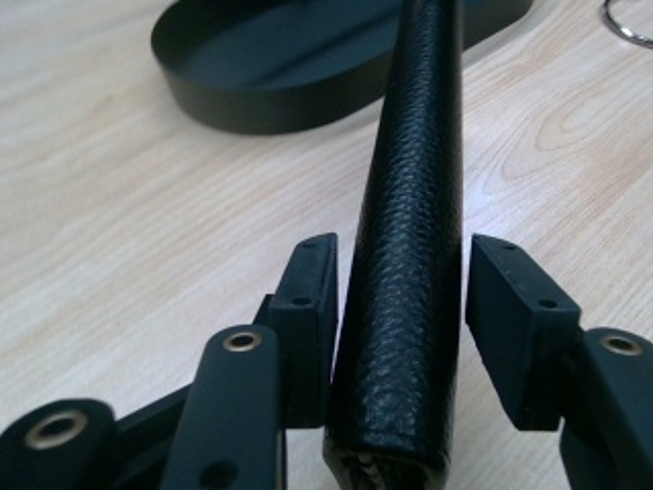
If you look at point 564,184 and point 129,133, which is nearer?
point 564,184

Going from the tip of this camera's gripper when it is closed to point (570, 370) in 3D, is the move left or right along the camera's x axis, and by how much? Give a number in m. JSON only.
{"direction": "right", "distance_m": 0.021}

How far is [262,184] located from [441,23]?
0.115 meters

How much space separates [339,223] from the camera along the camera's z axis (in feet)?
0.692

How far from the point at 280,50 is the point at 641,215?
0.244 meters

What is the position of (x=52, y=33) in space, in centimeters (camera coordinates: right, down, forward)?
(-21.3, -16.4, 35.8)

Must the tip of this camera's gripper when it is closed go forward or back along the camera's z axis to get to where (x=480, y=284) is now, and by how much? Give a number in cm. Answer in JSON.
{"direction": "back", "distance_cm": 1.9}

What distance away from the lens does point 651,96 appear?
0.787 feet

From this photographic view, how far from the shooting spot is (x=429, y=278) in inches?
3.50

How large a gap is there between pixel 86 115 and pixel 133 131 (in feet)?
0.134

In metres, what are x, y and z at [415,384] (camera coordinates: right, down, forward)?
(0.016, 0.025, 0.076)

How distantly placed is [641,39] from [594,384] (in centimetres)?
30.9

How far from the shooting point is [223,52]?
0.313 m

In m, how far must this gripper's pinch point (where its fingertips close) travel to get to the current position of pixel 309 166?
0.137

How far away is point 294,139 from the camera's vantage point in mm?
251

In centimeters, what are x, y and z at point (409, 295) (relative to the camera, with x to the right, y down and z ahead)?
(1.6, 1.0, 8.6)

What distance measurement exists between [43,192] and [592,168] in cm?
28.7

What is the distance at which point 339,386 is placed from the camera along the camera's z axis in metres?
0.081

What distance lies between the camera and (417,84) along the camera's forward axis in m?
0.144

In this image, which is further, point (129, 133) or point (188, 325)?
point (129, 133)

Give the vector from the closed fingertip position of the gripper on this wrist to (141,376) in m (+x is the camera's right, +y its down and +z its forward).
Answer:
(-0.090, 0.044, 0.065)

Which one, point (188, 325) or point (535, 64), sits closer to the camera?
point (188, 325)

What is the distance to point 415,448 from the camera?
0.232ft

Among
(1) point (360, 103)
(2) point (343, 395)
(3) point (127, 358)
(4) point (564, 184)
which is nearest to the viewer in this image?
(2) point (343, 395)

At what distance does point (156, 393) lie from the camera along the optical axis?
0.171m

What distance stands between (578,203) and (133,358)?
207mm

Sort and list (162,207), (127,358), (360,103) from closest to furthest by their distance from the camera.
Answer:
(127,358)
(162,207)
(360,103)
